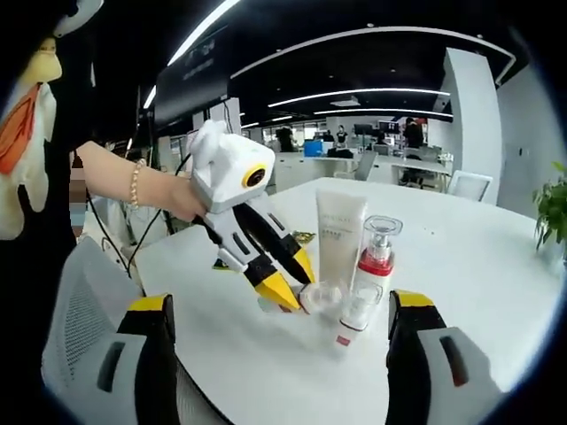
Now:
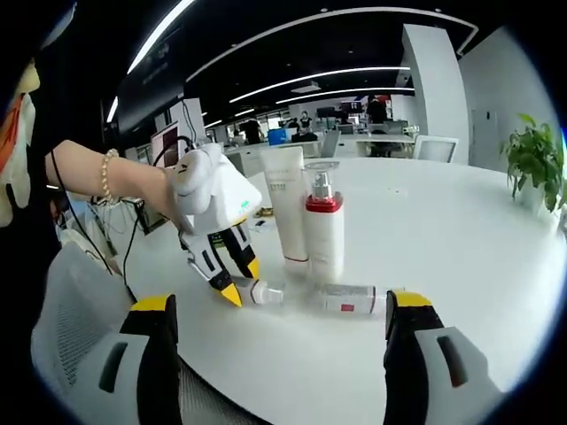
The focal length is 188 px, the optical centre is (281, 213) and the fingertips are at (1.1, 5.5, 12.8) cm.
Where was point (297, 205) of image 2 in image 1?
[349, 259]
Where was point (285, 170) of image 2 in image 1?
[343, 219]
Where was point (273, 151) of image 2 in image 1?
[329, 190]
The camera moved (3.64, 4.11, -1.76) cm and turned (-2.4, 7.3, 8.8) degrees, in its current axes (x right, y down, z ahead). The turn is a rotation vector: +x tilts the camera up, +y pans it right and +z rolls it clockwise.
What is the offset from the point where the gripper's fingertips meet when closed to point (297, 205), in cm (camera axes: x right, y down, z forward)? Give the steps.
Same point in image 1: (349, 259)
Lens distortion: small
Corrected for the turn = (349, 259) rotated by (2.4, -7.3, -8.8) degrees = (328, 241)
Parallax in y = 241 − 205 = 36 px
Pixels from centre = 241 − 213 = 28 px
Depth = (focal length × move down − pixels from centre × move ahead) / parallax = (188 × 4.11 − 28 × (-1.76)) / 36 = (772.68 − (-49.28)) / 36 = 821.96 / 36 = 22.8 cm
Right of the camera = (x − centre x) × depth / focal length = (297 − 281) × 22.8 / 188 = 1.9 cm
Down from the camera = (y − centre y) × depth / focal length = (205 − 213) × 22.8 / 188 = -1.0 cm
From the fingertips = (right, down, depth) − fingertips = (1.9, -1.0, 22.8) − (1.1, 5.5, 12.8) = (0.8, -6.5, 10.0) cm
Between the fingers? no
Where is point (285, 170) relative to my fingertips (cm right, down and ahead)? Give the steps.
Same point in image 1: (343, 219)
Lens distortion: small
Corrected for the turn = (343, 219) rotated by (2.4, -7.3, -8.8) degrees = (317, 204)
Parallax in y = 204 − 170 = 34 px
Pixels from centre = 204 − 213 = -9 px
Depth = (focal length × move down − pixels from centre × move ahead) / parallax = (188 × 4.11 − (-9) × (-1.76)) / 34 = (772.68 − 15.84) / 34 = 756.84 / 34 = 22.3 cm
Right of the camera ≈ 0.6 cm
Down from the camera ≈ -5.2 cm
From the fingertips = (right, down, depth) − fingertips = (0.6, -5.2, 22.3) − (1.1, 5.5, 12.8) = (-0.5, -10.7, 9.5) cm
Between the fingers? no
